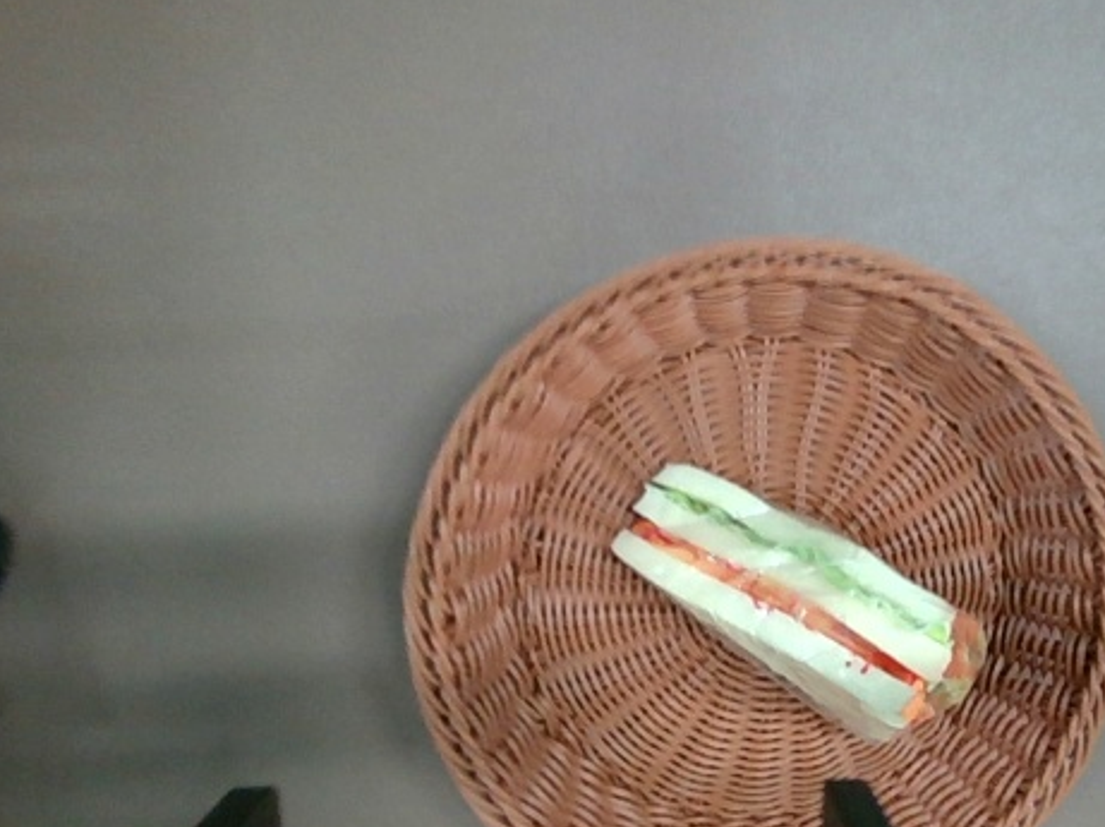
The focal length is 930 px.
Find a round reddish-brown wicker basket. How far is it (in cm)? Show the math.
Location: (832, 375)
Endpoints: (429, 727), (1101, 452)
Span in pixels = √((1101 − 429)² + (727 − 452)²) = 726 px
True span ≈ 29.0 cm
Depth = focal length × true span ÷ span in pixels = 930 × 29.0 ÷ 726 = 37.1 cm
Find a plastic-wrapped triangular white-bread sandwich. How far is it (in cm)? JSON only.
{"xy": [880, 655], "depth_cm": 31.2}
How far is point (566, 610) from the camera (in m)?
0.409
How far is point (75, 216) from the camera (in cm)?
38.6
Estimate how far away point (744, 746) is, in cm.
42.1
